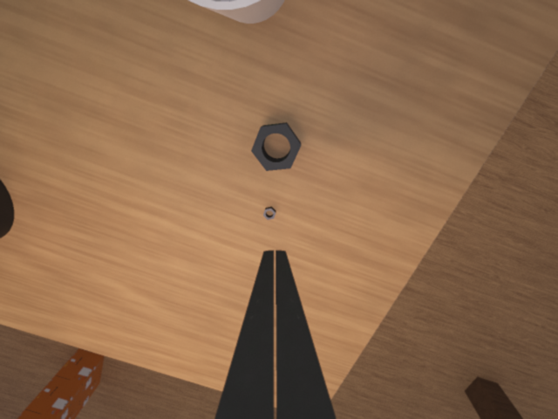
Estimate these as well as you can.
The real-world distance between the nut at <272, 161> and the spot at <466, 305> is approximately 1286 millimeters.
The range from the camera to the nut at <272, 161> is 209 millimeters.
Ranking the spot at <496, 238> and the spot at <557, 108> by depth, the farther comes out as the spot at <496, 238>.
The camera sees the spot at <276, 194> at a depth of 232 millimeters.
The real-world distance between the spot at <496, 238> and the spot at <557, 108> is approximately 455 millimeters.
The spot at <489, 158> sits 924 millimeters from the camera.
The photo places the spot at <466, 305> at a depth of 1138 millimeters.
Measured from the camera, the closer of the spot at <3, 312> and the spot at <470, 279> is the spot at <3, 312>.
